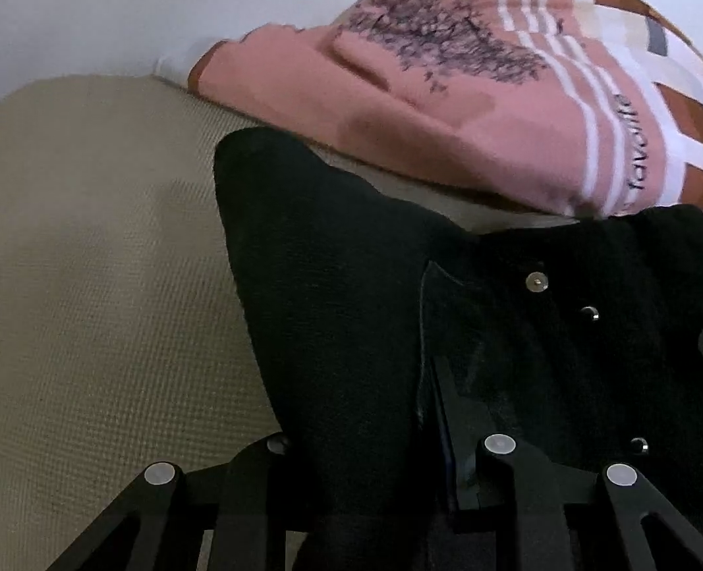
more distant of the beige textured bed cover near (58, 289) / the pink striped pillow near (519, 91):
the pink striped pillow
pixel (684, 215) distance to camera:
15.6 centimeters
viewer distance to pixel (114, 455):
14.5 centimeters
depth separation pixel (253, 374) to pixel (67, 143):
5.6 centimeters
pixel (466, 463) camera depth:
7.6 centimeters
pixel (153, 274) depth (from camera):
19.5 centimeters
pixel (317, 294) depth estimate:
10.0 centimeters
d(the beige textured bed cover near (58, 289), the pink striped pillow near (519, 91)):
29.5 centimeters
